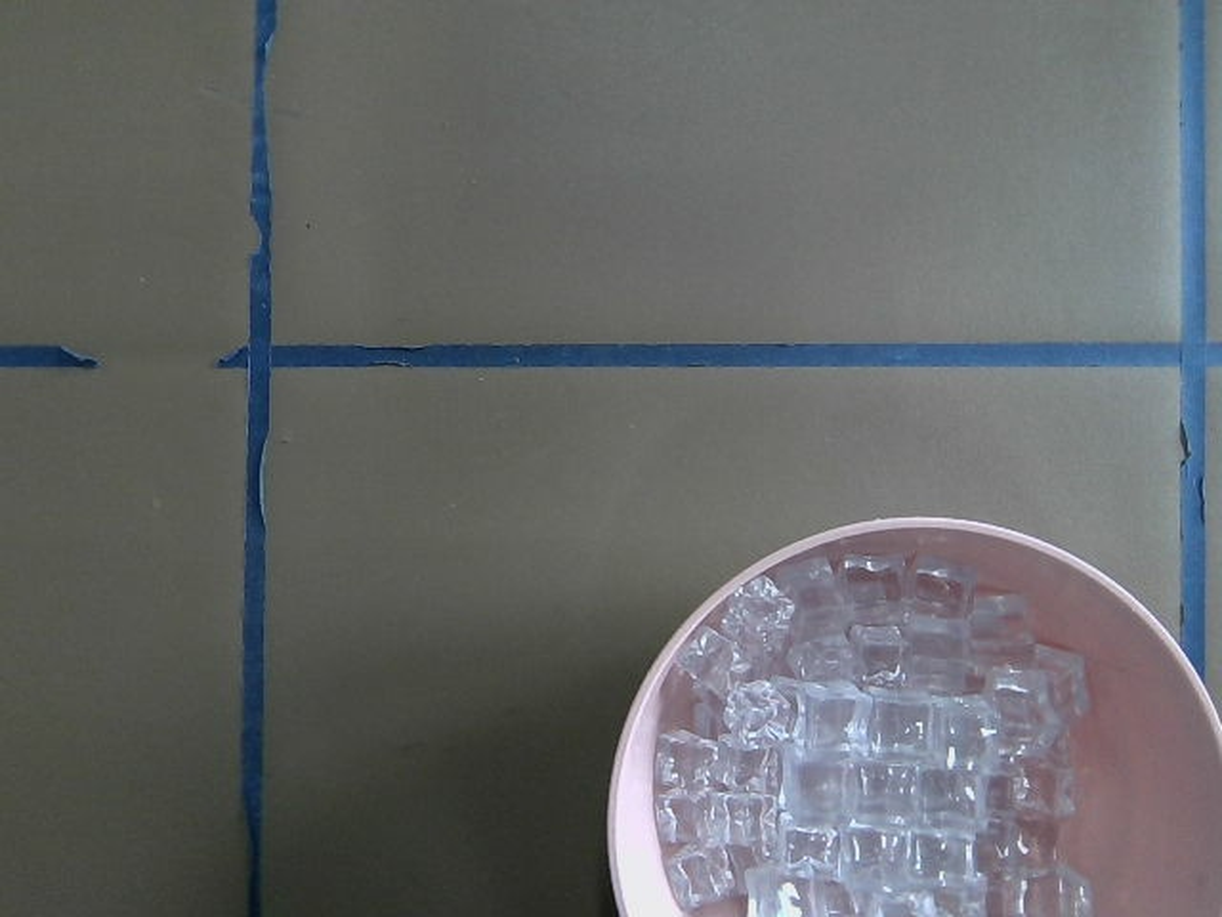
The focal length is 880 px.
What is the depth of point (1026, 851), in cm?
33.1
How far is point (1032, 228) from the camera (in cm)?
37.7
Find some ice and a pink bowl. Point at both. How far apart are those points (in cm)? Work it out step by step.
Ice: at (697, 870), depth ≈ 32.9 cm
Pink bowl: at (1142, 835), depth ≈ 31.3 cm
Offset across the image ≈ 15.8 cm
Depth offset = 32.9 - 31.3 = 1.6 cm
Total distance = sqrt(offset across the image^2 + depth offset^2) = sqrt(15.8^2 + 1.6^2) = 15.9 cm
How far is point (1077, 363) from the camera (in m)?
0.376
